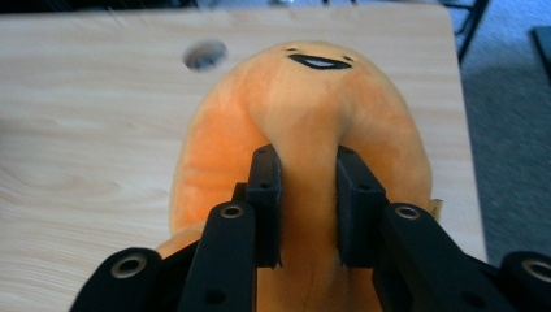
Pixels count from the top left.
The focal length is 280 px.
the orange plush toy located at x=312, y=124 camera depth (inches): 3.7
the point at x=350, y=212 z distance from camera (inches): 3.1
lens-to-point at x=121, y=217 distance (inches): 8.9
depth to the point at x=290, y=189 (inches): 3.7
depth reading for the point at x=322, y=217 (inches): 3.6
the point at x=135, y=167 depth (from camera) (inches): 9.8
the point at x=37, y=193 distance from viewpoint (inches): 10.0
the point at x=108, y=160 camera distance (inches): 10.2
